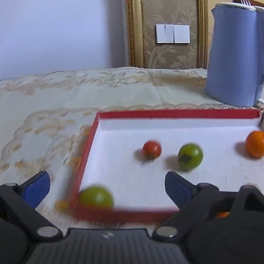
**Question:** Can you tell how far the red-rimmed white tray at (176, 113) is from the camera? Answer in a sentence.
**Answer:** I'd estimate 32.1cm.

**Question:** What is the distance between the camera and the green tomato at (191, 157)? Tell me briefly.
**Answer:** 23.0cm.

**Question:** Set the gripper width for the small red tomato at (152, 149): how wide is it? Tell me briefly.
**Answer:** About 2.6cm across.

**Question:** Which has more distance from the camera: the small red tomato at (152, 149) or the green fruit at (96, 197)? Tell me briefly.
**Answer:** Probably the small red tomato.

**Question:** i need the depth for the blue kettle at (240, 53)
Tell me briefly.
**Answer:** Close to 34.1cm.

